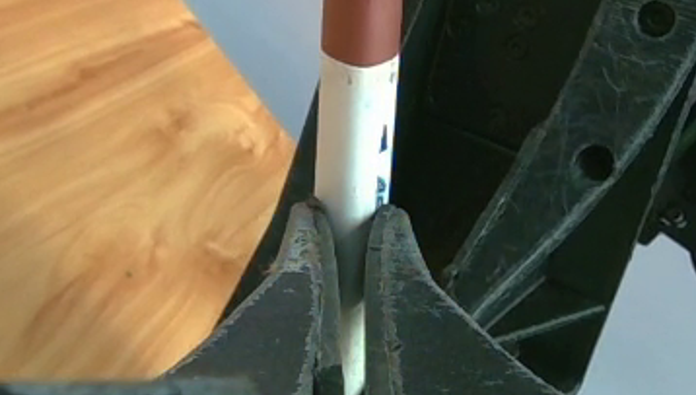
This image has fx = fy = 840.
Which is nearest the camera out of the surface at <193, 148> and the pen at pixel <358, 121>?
The pen at pixel <358, 121> is closer.
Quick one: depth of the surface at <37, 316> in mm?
About 394mm.
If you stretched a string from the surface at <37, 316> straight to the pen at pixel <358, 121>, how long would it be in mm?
Somewhere around 306mm.
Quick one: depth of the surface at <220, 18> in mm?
About 681mm from the camera.
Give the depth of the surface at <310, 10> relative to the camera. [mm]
657mm, roughly.
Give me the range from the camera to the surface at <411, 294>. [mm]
That's 104mm.
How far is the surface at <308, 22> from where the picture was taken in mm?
Approximately 661mm.
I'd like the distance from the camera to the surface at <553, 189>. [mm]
That's 168mm.
